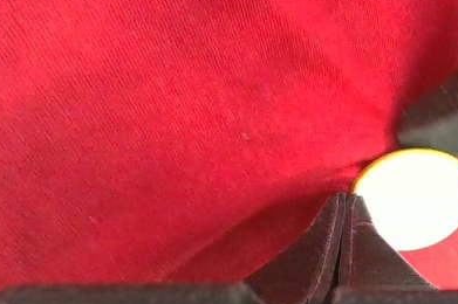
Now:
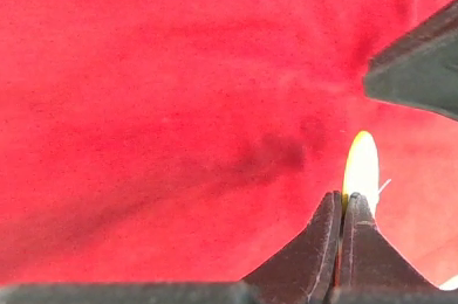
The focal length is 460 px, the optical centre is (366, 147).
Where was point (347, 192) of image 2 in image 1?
moved
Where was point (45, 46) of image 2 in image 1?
out of view
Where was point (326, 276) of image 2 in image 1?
on the gripper
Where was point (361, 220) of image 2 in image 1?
on the gripper
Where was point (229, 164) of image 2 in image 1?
out of view
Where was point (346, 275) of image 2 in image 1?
on the gripper
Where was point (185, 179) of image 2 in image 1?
out of view
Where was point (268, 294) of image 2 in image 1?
on the gripper
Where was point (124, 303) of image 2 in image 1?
on the gripper
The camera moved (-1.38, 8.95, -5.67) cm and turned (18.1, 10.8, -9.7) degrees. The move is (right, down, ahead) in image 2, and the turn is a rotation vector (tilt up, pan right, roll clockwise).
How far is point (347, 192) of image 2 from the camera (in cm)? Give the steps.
Match in image 1: it moved, so can't triangulate
Depth ≈ 14.6 cm
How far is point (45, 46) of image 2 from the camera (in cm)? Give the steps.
Match in image 1: out of view, so can't triangulate
Depth ≈ 12.8 cm
